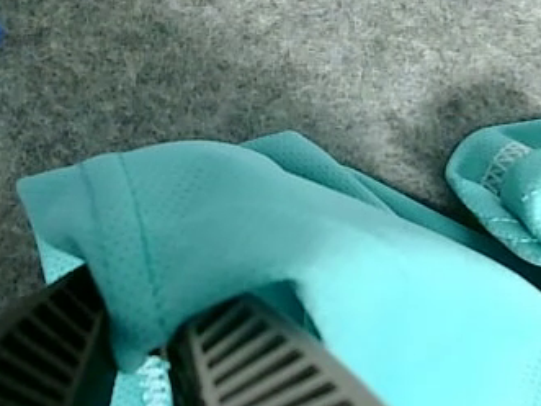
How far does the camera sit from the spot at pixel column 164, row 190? 12.2 centimeters
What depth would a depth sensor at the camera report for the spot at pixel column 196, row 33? 18.8 centimeters
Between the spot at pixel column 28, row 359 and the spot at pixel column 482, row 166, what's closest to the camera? The spot at pixel column 28, row 359
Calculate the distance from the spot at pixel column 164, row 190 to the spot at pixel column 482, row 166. 9.8 centimeters
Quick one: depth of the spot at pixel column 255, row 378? 9.6 centimeters
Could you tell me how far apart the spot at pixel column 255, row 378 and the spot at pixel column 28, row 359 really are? 3.1 centimeters
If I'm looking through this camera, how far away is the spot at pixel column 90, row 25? 18.2 centimeters
